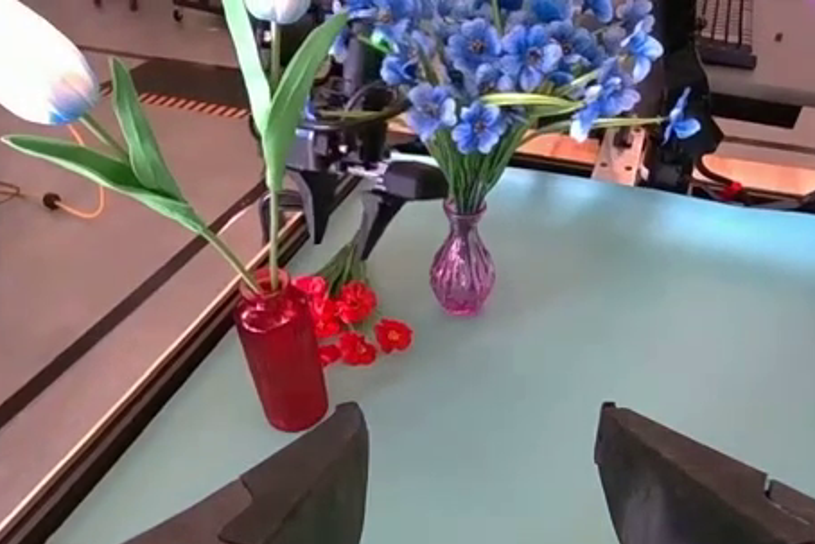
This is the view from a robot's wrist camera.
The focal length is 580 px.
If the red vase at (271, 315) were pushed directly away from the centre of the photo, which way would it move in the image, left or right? Left.
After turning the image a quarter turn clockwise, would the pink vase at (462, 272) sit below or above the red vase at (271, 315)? Below.
